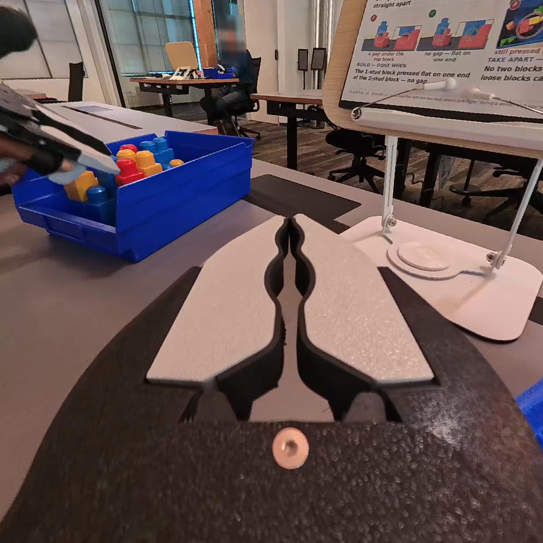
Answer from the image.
Straight-line distance, pixel (x=314, y=289) to pixel (x=376, y=224) in inches? A rough figure will do. Just the number.
Answer:
15
i need the depth for pixel (x=312, y=224)
Use inches. A rough figure will do. Just the number.
Answer:
5
Compute the norm of the vector from pixel (x=500, y=330) to pixel (x=326, y=10). Use inches. A rough figure will do. Just the number.
Answer:
223
